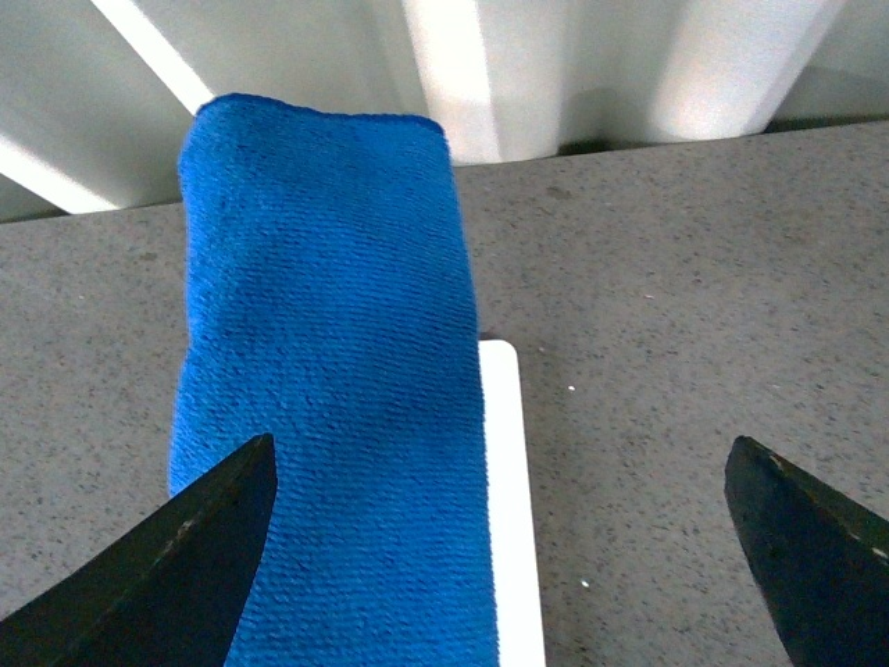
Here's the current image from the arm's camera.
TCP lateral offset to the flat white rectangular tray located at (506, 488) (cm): right 2.4
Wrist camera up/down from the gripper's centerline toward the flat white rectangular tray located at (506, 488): down
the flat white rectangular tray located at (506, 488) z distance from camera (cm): 29.3
